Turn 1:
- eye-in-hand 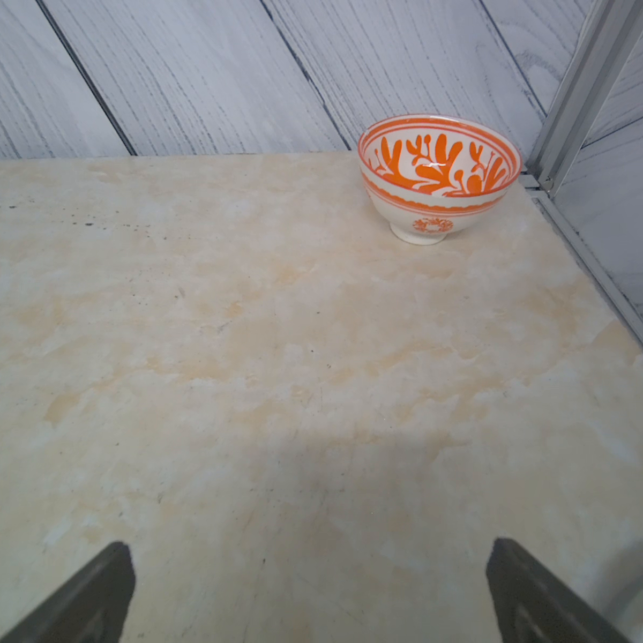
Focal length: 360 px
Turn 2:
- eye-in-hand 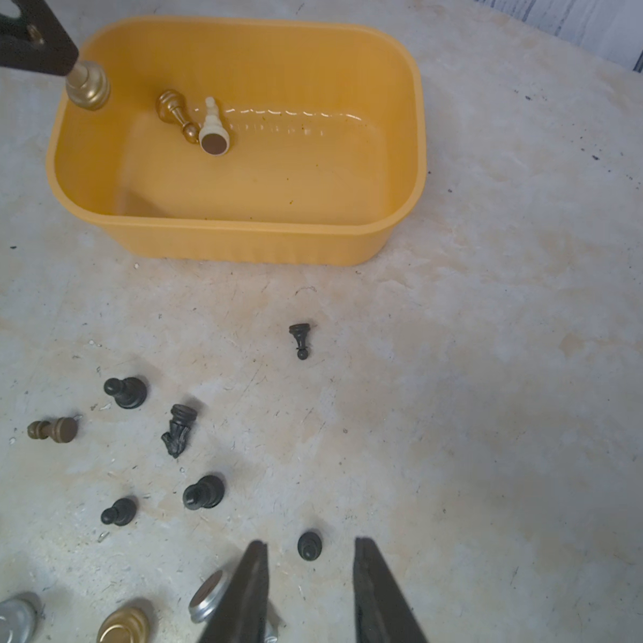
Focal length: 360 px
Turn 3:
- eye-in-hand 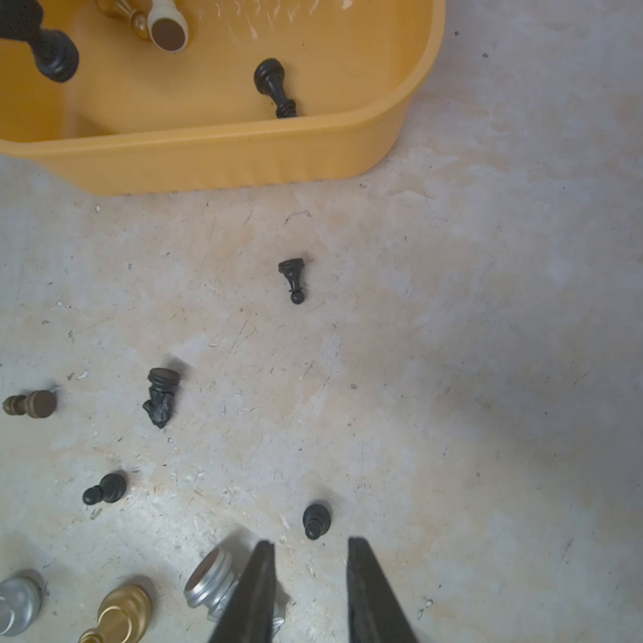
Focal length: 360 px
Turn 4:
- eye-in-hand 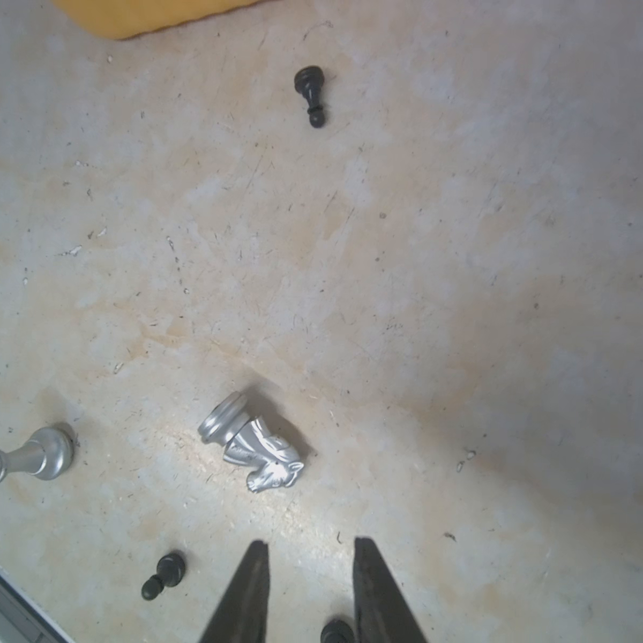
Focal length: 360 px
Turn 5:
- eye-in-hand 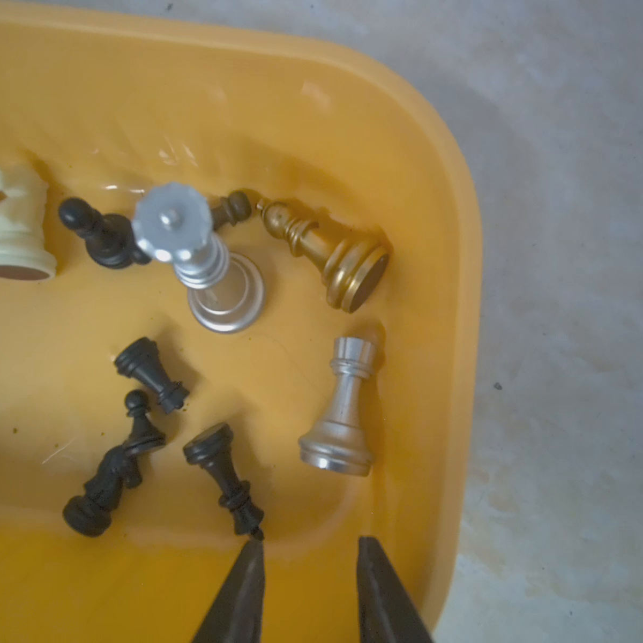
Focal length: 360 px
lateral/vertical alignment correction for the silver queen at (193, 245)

Left 3.0 cm; up 6.7 cm

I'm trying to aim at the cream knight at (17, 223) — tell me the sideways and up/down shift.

Left 11.5 cm; up 6.2 cm

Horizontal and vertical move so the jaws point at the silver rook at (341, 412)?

Right 1.0 cm; up 0.3 cm

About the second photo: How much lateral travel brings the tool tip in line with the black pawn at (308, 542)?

Left 0.4 cm

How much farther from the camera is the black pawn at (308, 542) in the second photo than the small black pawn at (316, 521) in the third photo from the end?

3.3 cm

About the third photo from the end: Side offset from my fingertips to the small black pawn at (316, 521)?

Right 0.1 cm

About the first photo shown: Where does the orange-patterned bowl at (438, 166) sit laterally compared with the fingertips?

Right 10.2 cm

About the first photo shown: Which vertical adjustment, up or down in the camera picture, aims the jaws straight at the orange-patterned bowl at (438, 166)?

Up

